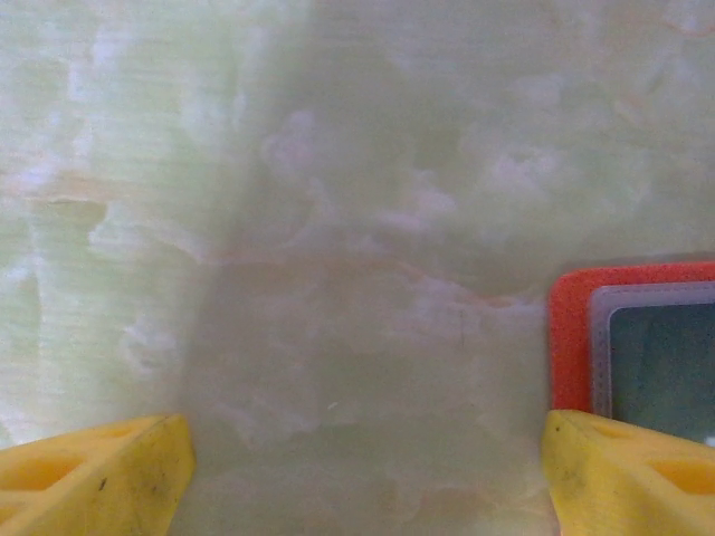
Estimate the true distance between the surface at (619,56) and the surface at (101,54).
1. 16cm
2. 8cm
3. 11cm
4. 24cm
3. 11cm
What's the z-distance of the surface at (619,56) from the camera?
1. 1cm
2. 5cm
3. 10cm
4. 2cm
3. 10cm
How far does the surface at (101,54) lie from the point of view of this shot?
1. 19cm
2. 9cm
2. 9cm
How far from the camera would you say the surface at (346,303) is?
1. 17cm
2. 9cm
2. 9cm
